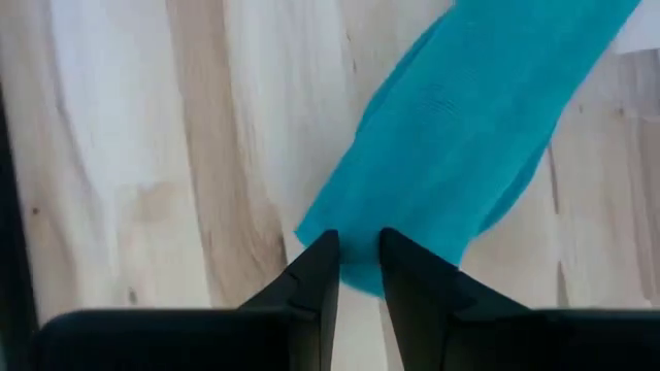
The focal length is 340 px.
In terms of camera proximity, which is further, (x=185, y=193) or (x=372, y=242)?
(x=185, y=193)

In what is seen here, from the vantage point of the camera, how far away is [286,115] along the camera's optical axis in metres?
0.17

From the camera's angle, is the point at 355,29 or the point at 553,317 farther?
the point at 355,29

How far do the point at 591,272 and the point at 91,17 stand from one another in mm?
291

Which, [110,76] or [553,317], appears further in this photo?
[110,76]

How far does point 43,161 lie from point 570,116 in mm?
280

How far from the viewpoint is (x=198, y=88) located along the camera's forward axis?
177 millimetres

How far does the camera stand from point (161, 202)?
0.18 metres

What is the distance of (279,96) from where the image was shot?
0.564 feet

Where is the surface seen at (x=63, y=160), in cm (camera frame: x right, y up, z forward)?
(-15.1, 1.6, 18.6)

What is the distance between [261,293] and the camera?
6.5 cm

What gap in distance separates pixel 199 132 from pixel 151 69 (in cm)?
4.3

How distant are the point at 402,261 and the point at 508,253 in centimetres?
10.8

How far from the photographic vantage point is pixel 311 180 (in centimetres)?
17.0

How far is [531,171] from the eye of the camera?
16.1 centimetres

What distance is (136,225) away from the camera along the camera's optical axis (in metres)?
0.18

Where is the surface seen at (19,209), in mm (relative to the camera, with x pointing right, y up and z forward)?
(-176, -12, 185)
